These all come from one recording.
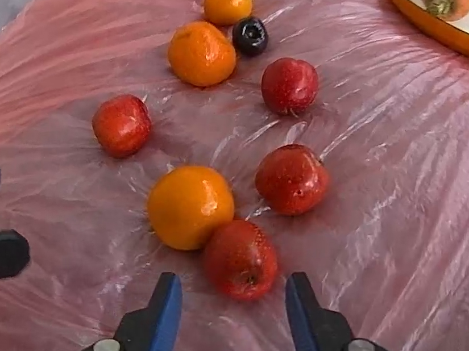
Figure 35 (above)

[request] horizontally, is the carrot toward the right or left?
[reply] right
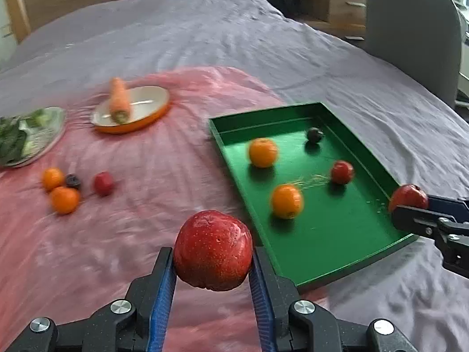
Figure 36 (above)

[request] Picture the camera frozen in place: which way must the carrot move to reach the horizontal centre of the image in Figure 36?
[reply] right
